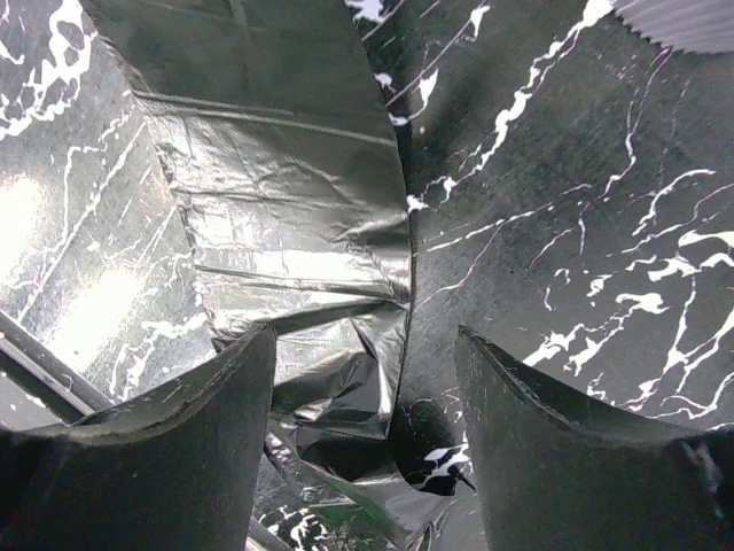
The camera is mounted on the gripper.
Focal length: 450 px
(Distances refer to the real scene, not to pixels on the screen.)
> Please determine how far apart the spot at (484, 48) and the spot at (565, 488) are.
19 centimeters.
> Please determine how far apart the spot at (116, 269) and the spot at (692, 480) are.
29 centimeters.
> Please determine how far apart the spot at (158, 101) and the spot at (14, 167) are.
11 centimeters.
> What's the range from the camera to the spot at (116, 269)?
27 centimeters.
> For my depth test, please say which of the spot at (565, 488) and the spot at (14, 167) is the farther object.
The spot at (14, 167).
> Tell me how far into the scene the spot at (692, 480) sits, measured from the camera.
4 centimeters.
